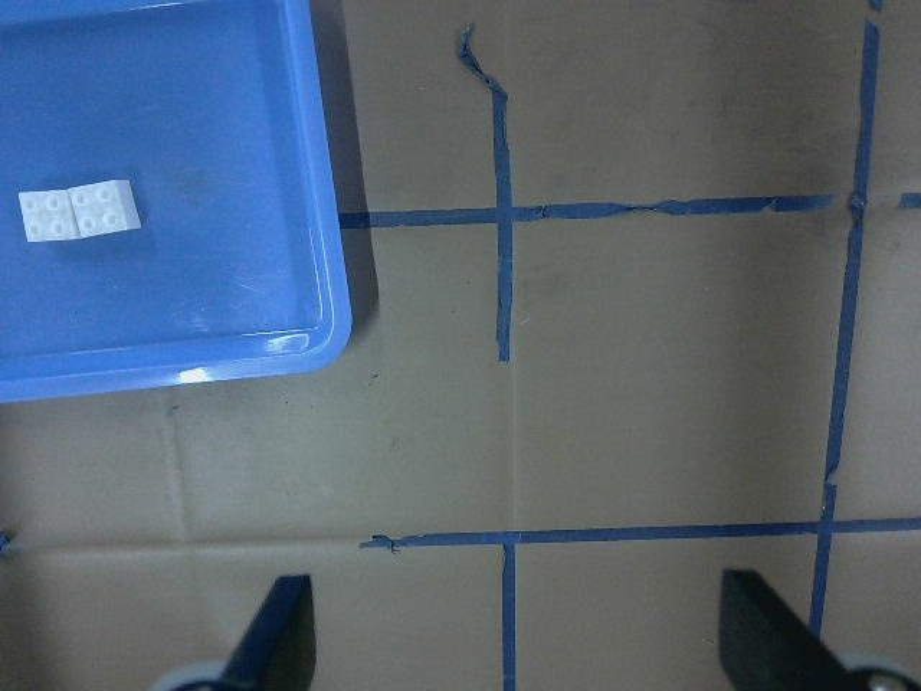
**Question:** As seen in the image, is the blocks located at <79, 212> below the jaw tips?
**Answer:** No.

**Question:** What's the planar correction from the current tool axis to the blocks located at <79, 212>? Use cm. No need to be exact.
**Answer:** Shift 26 cm left and 12 cm up.

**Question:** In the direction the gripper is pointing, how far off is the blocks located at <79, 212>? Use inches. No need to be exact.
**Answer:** The blocks located at <79, 212> is 11 in ahead.

